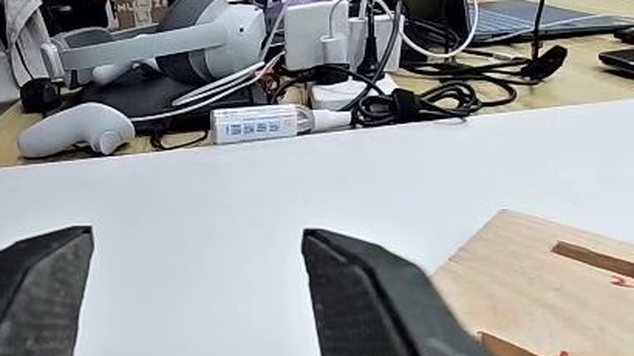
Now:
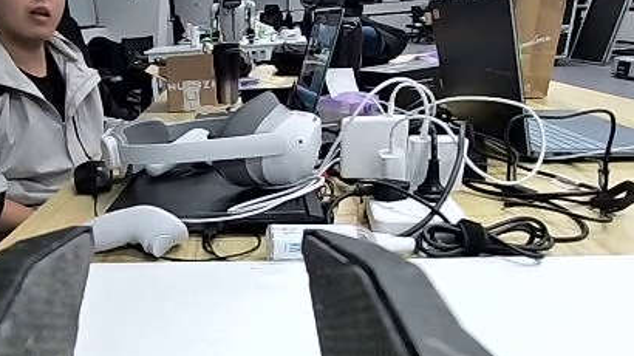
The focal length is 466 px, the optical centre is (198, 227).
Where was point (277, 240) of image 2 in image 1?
[219, 124]
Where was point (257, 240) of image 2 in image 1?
[204, 132]
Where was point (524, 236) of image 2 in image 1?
[454, 102]
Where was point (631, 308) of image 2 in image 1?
[544, 148]
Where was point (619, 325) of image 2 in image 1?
[530, 161]
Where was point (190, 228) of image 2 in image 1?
[138, 126]
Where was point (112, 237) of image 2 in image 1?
[56, 139]
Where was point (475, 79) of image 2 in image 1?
out of view
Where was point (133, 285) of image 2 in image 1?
[81, 177]
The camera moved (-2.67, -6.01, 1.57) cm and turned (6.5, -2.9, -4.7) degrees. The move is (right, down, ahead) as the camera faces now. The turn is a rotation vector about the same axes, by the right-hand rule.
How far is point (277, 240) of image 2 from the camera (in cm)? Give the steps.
Same point in image 1: (219, 124)
Lens distortion: small
Without the rotation = (219, 124) rotated by (-6.5, 2.9, 4.7) degrees = (248, 181)
Shift in y = 181 - 240 = -59 px
Pixels from centre = 181 - 227 = -46 px
Depth = (focal length * move down - pixels from centre * move ahead) / shift = (466 * (-6.01) - (-46) * 1.57) / (-59) = (-2800.66 - (-72.22)) / (-59) = -2728.44 / (-59) = 46.2 cm
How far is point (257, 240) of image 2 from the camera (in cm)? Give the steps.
Same point in image 1: (204, 132)
Lens distortion: small
Without the rotation = (204, 132) rotated by (-6.5, 2.9, 4.7) degrees = (233, 188)
Shift in y = 188 - 240 = -52 px
Pixels from centre = 188 - 227 = -39 px
Depth = (focal length * move down - pixels from centre * move ahead) / shift = (466 * (-6.01) - (-39) * 1.57) / (-52) = (-2800.66 - (-61.23)) / (-52) = -2739.43 / (-52) = 52.7 cm
